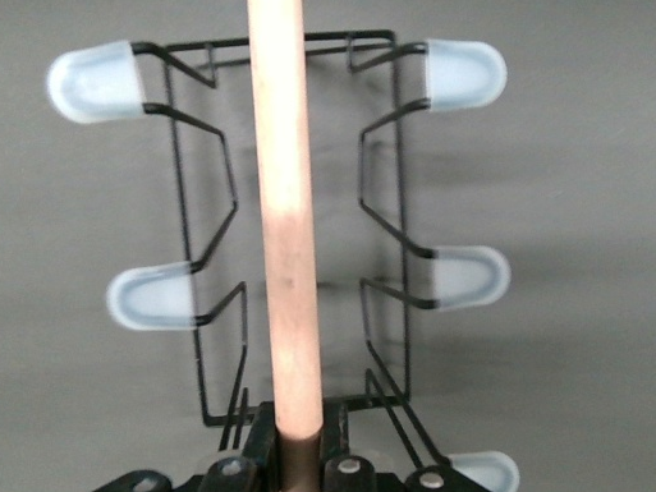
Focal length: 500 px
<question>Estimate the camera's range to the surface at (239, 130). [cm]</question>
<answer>Approx. 32cm</answer>
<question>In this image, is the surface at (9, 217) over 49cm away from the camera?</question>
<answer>No</answer>
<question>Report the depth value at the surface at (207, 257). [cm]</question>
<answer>Approx. 32cm</answer>
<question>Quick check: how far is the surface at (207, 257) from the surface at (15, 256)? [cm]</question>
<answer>Approx. 13cm</answer>
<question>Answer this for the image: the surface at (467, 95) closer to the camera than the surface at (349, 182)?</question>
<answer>Yes</answer>
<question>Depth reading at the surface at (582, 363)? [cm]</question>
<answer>Approx. 33cm</answer>
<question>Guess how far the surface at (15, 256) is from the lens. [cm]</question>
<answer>Approx. 33cm</answer>
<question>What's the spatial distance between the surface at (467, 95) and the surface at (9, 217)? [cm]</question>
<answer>Approx. 31cm</answer>
